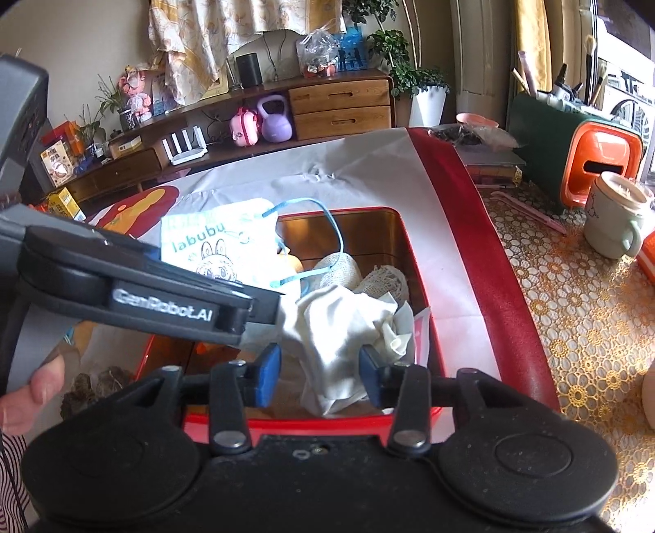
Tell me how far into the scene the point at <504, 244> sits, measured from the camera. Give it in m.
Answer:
0.289 meters
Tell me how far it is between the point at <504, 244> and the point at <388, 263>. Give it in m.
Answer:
0.140 meters
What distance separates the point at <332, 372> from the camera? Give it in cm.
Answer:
14.5 centimeters
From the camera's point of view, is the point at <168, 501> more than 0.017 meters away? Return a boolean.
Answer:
true
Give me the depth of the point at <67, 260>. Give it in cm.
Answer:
6.1 centimeters
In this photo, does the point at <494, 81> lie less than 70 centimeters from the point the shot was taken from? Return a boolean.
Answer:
false
